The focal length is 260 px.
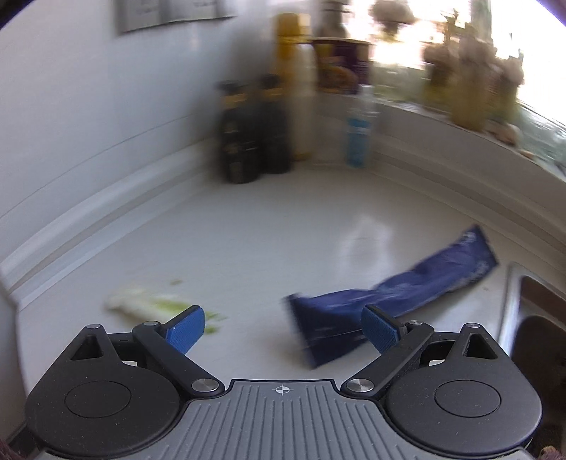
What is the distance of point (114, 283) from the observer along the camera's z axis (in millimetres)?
222

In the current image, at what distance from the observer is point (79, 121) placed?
0.209 meters

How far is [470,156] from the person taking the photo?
284 millimetres

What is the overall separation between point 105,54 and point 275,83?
0.231 m

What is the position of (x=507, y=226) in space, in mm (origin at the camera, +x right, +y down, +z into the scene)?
(304, -26, 265)

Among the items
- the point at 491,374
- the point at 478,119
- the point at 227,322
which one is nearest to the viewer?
the point at 491,374

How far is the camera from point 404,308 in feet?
0.537

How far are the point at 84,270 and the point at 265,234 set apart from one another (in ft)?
0.716

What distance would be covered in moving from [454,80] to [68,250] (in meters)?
0.574

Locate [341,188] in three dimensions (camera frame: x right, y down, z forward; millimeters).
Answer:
(74, -75, 337)

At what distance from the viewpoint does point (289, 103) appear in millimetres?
342

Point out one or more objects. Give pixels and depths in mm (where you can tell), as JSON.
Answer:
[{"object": "wrapper", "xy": [389, 294]}, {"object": "leaf", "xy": [149, 304], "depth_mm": 194}, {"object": "steel sink", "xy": [531, 301]}]

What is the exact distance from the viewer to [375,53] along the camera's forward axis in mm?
340

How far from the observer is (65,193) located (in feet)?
0.760

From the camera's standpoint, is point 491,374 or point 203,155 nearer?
point 491,374

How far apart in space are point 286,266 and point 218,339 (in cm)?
9.0

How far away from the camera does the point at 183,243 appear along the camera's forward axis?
266mm

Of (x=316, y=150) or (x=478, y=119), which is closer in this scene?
(x=478, y=119)
